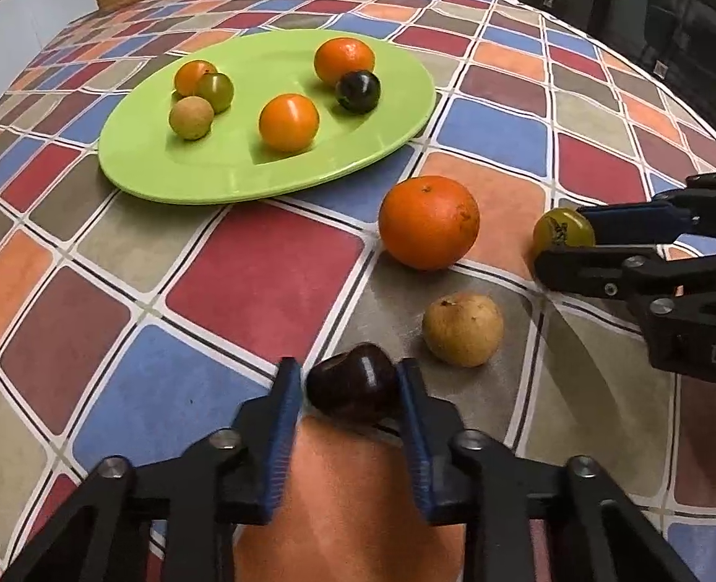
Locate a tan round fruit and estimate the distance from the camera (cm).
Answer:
(463, 328), 11.8 cm

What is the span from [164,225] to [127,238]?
0.070ft

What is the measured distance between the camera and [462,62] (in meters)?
0.276

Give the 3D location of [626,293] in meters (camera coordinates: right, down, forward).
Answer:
(0.086, 0.002, 0.100)

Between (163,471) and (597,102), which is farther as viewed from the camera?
(597,102)

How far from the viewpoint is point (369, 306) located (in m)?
0.147

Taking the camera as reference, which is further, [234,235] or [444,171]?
[444,171]

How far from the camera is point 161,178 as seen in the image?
16.7 cm

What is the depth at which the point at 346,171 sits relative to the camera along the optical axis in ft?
0.530

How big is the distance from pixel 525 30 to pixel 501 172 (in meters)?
0.327

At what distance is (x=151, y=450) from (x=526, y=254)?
17.3 centimetres

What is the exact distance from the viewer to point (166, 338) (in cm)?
13.8

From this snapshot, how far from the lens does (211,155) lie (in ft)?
0.630

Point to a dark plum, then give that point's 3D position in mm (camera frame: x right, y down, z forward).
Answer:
[351,389], at (-2, 29, 110)

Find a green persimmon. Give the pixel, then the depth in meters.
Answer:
(562,230), 0.141 meters

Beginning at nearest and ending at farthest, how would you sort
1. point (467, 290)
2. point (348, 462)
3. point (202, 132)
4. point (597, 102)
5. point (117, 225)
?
point (348, 462) → point (467, 290) → point (117, 225) → point (202, 132) → point (597, 102)

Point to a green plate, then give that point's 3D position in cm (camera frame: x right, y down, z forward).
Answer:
(228, 173), at (-6.2, -5.6, 16.9)

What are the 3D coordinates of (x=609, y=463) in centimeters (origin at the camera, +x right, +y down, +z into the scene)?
(9.4, 6.5, 10.9)

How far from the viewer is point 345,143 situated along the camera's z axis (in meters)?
0.181

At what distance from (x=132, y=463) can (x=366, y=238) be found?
133 millimetres

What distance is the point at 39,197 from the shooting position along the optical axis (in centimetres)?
19.0
